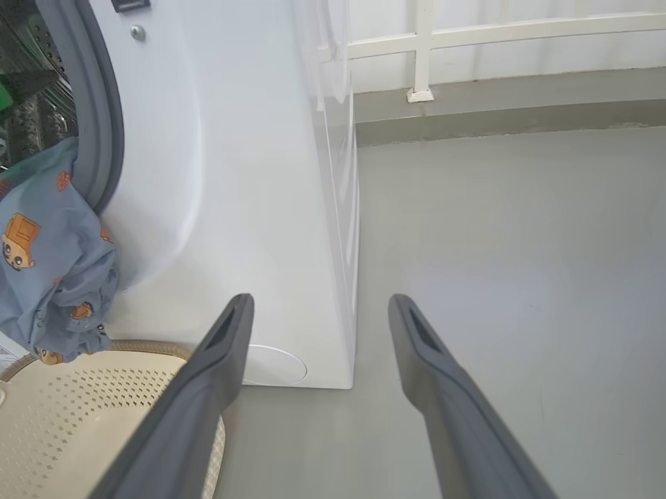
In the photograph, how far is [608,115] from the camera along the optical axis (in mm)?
828

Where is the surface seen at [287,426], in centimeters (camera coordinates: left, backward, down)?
(5.8, -43.0, 22.8)

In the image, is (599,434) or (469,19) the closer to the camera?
(599,434)

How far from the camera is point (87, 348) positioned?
1.055 ft

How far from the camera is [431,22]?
30.92 inches

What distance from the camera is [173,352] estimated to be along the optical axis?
37.3 cm

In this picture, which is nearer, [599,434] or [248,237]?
[248,237]

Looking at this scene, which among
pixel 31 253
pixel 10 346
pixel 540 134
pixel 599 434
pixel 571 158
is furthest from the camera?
pixel 540 134

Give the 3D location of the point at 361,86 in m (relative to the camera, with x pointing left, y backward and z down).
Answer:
(-0.084, -0.966, -0.465)

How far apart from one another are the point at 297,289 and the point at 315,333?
0.225ft

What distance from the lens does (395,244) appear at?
63.7 centimetres

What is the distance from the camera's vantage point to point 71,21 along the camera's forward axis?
0.18 m

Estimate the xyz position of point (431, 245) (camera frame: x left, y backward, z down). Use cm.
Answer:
(-17.8, -62.3, -0.7)

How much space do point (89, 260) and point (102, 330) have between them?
0.11 metres

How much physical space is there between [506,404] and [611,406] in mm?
114

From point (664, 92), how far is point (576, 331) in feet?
2.52

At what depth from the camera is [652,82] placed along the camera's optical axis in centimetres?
86.7

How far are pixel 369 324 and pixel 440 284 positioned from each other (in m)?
0.14

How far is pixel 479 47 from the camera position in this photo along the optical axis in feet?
3.06

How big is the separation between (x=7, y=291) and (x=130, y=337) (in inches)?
5.79

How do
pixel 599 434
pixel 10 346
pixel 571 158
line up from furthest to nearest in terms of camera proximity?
pixel 571 158 → pixel 10 346 → pixel 599 434

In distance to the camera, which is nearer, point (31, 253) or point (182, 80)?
point (182, 80)

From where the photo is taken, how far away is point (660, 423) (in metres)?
0.38
